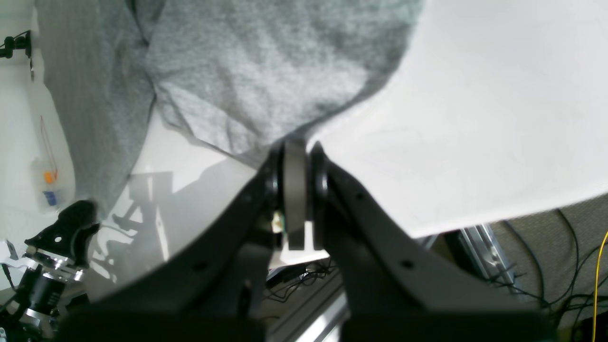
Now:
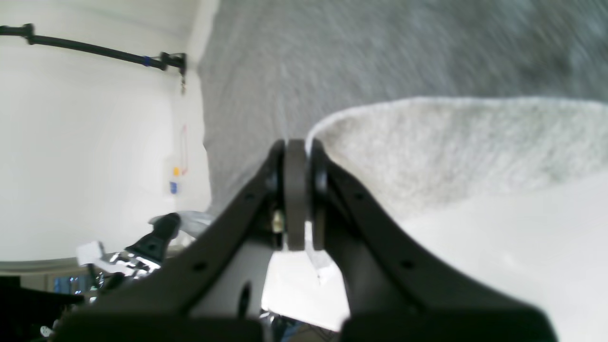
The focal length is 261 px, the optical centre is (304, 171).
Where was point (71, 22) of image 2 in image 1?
out of view
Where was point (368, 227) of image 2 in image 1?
on the gripper
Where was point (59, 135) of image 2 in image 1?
out of view
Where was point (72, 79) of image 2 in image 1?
out of view
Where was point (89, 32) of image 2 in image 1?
out of view
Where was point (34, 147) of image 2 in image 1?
out of view
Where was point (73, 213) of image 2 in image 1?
out of view
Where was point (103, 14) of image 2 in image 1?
out of view
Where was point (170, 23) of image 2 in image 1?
out of view
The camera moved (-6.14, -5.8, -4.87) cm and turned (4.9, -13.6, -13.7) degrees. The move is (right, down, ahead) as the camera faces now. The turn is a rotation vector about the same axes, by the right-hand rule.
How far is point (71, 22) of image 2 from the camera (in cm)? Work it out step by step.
Same point in image 1: out of view, so can't triangulate
Depth by eye ~ 81.5 cm
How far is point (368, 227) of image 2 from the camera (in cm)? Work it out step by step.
Same point in image 1: it moves with the camera, so can't triangulate
Depth by eye ~ 7.0 cm
